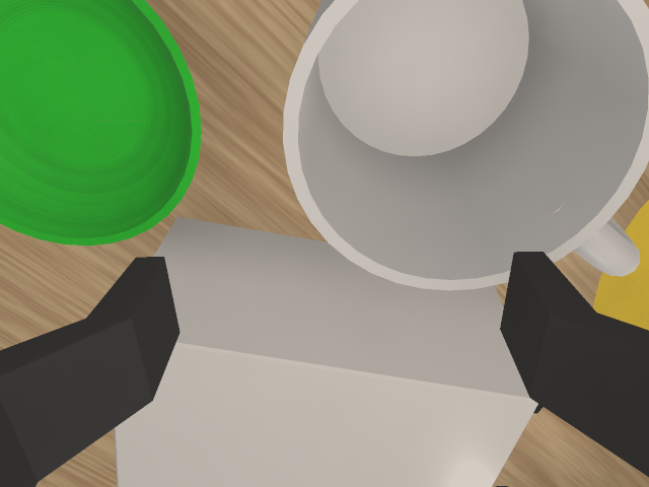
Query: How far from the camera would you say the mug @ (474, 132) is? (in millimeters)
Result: I'd estimate 178 millimeters.
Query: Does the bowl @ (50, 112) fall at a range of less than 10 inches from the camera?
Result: yes
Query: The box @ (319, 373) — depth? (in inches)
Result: Looks like 5.9 inches.
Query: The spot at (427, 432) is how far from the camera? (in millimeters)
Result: Depth: 161 millimeters.
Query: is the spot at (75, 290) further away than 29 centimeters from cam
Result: no
